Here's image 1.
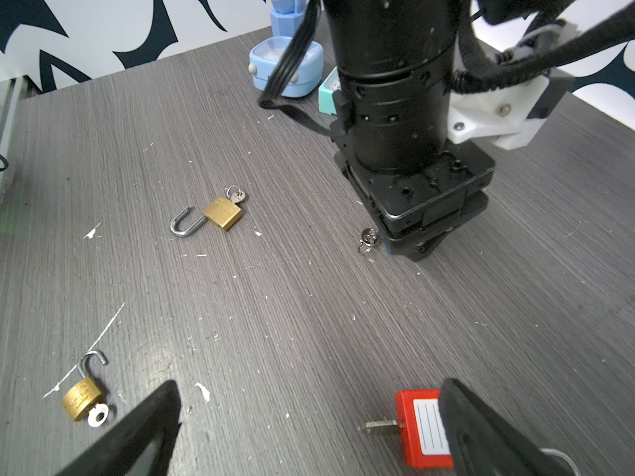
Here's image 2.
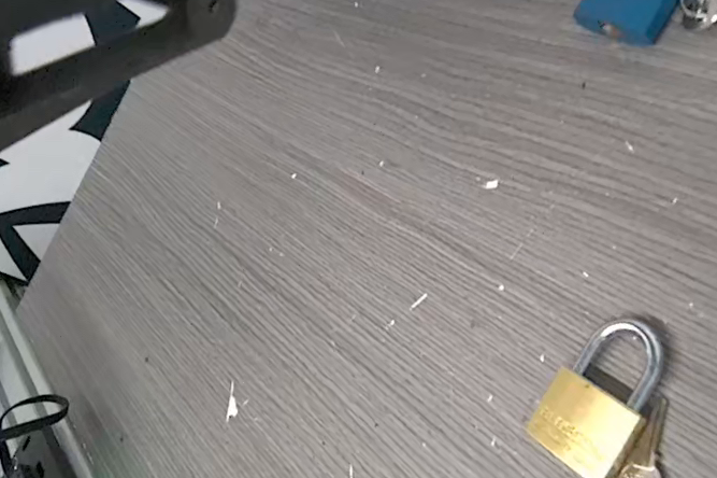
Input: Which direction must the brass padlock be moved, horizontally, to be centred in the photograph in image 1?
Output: right
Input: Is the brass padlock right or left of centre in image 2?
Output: right
